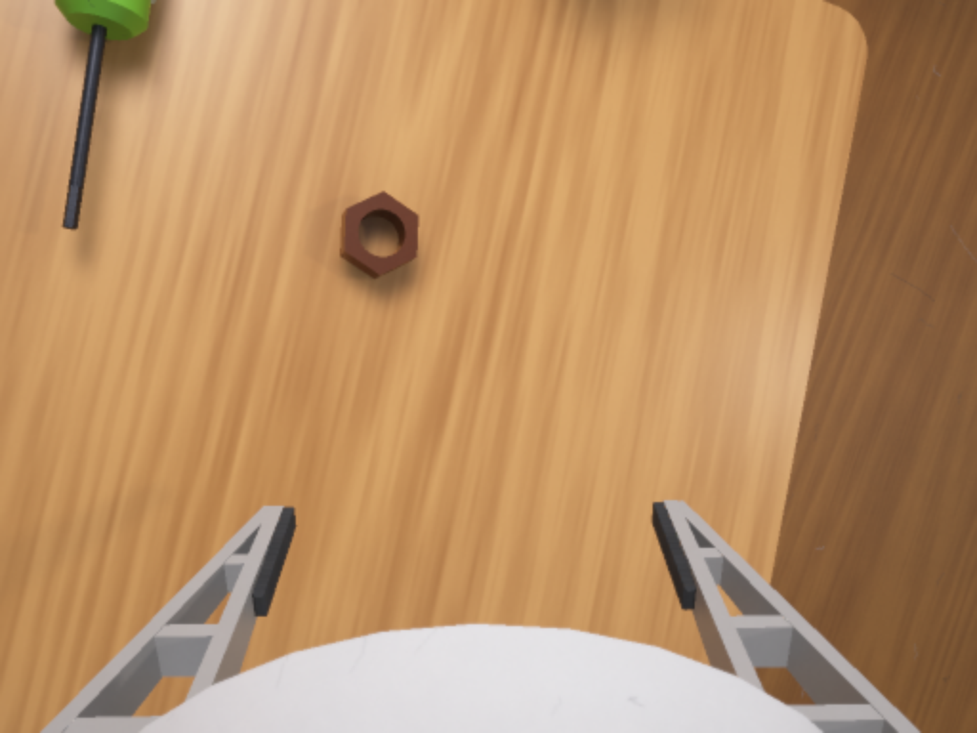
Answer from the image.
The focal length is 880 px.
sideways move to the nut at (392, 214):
Left by 0.021 metres.
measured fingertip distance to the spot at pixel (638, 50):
0.168 metres.
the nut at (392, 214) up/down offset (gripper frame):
Up by 0.032 metres.
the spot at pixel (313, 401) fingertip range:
0.091 metres.
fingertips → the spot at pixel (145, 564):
0.109 metres.
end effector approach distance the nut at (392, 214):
0.097 metres.
